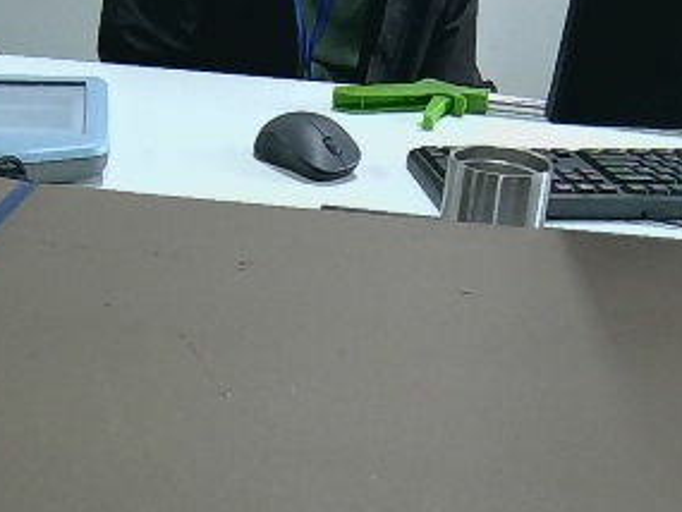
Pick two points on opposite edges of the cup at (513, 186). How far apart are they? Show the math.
Physical size ≈ 5.5 cm
Endpoints: (447, 181), (550, 189)
Size in the image = √((550 − 447)² + (189 − 181)²) = 103 px
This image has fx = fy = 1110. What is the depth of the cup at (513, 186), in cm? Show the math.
Depth = focal length × physical size / size in the image = 1110 × 5.5 / 103 = 59.3 cm
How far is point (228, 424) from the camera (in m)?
0.383
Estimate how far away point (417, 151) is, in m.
0.965
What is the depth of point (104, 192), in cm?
56.9
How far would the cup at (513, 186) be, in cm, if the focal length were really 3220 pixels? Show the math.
Depth = focal length × physical size / size in the image = 3220 × 5.5 / 103 = 171.9 cm
